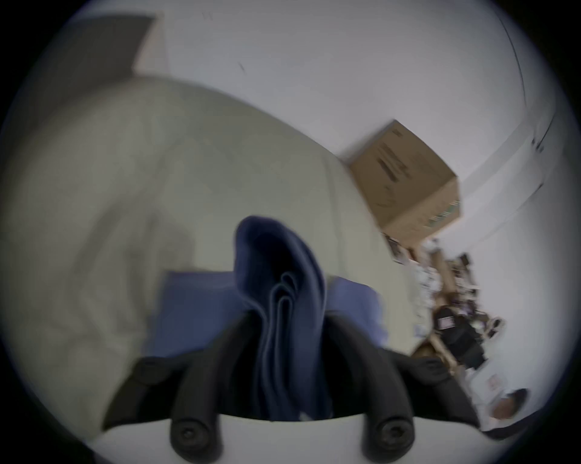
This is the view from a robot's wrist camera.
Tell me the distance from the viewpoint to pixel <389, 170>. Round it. 0.85 m
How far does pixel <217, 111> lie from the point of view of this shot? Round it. 0.48 m
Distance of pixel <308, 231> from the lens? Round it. 0.43 m
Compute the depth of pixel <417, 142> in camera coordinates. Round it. 0.72 m
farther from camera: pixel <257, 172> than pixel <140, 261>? Yes
